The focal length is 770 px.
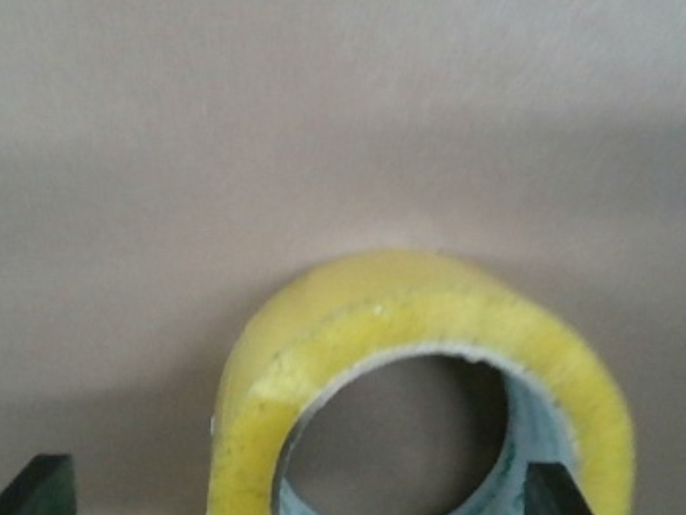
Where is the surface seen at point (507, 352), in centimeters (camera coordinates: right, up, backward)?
(3.8, -2.2, -17.7)

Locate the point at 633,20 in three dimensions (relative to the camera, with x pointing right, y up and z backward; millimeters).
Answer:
(87, 71, -223)

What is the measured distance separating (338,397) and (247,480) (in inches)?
2.29

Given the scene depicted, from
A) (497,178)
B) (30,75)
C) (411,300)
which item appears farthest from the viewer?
(497,178)

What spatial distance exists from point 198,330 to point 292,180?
0.051 meters

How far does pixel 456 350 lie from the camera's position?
0.177 m

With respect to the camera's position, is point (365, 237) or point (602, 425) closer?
point (602, 425)

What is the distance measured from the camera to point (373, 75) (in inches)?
8.51

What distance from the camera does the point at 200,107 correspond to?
0.695 feet

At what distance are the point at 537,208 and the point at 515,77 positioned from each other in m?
0.039

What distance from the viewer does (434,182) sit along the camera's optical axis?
8.83 inches

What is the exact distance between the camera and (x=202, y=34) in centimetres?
20.8

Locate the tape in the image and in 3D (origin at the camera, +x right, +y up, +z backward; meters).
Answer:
(249, 502), at (-0.022, -0.056, -0.180)

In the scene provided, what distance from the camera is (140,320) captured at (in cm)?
22.1

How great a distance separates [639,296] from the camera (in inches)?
9.44

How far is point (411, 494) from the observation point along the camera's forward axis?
0.239 m

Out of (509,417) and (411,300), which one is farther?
(509,417)

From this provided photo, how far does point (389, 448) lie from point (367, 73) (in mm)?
112
